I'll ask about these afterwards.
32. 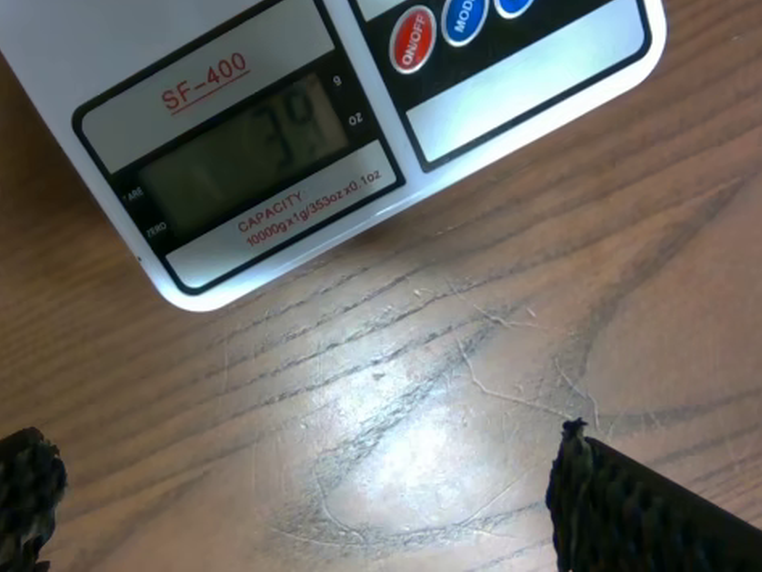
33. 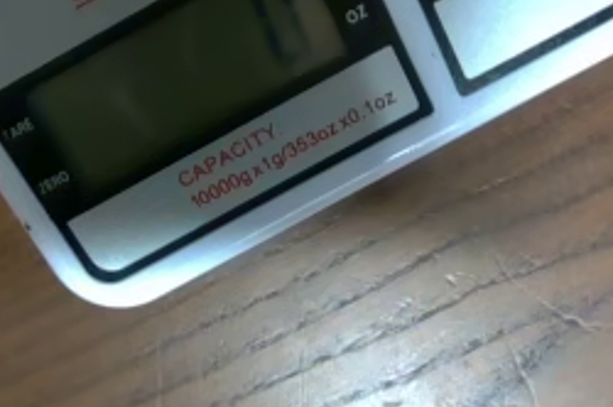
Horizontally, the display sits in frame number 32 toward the left.
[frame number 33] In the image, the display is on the left.
